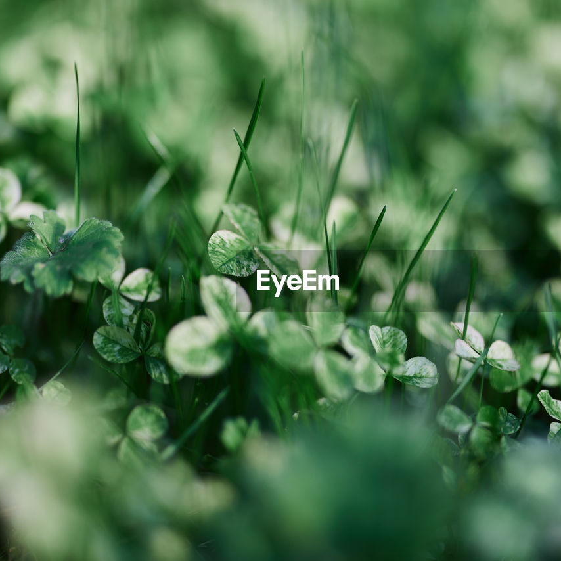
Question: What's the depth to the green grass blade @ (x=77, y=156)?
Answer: ~0.202 m

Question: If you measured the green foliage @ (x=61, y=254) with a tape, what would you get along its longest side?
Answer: ~0.033 m

